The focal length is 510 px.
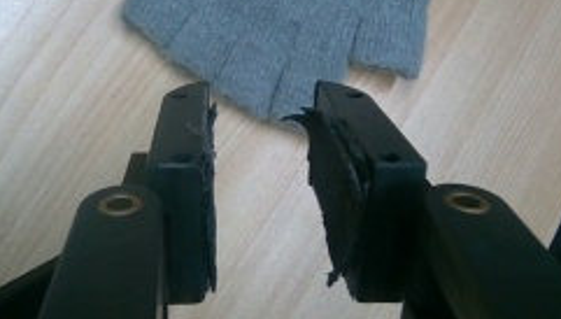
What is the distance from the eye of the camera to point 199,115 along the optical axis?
96mm

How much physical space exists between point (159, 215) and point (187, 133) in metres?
0.020

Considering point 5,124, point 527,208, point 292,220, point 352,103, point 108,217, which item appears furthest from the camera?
point 527,208

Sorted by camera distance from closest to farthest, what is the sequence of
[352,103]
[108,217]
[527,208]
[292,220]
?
1. [108,217]
2. [352,103]
3. [292,220]
4. [527,208]

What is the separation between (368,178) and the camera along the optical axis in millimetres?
81

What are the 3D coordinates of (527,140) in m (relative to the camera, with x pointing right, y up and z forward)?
(0.107, 0.009, 0.233)

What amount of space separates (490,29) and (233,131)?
0.128m

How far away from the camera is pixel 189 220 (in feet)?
0.266

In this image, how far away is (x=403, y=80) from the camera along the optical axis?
0.719 ft

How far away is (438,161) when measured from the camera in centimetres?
21.9

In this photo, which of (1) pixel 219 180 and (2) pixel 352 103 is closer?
(2) pixel 352 103

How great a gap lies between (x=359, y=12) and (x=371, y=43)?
14mm

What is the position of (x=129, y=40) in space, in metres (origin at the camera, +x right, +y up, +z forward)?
(-0.058, 0.046, 0.187)

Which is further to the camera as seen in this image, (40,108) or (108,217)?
(40,108)

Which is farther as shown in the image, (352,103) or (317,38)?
(317,38)

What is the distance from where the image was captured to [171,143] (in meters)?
0.085

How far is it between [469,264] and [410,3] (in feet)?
0.555

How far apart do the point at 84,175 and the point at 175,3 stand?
0.239 ft

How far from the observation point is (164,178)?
0.258 feet

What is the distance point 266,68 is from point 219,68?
0.018 metres

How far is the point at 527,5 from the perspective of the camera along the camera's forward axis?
242 mm

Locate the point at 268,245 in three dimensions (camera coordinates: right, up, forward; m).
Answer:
(-0.005, -0.032, 0.194)

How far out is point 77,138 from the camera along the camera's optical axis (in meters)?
0.178
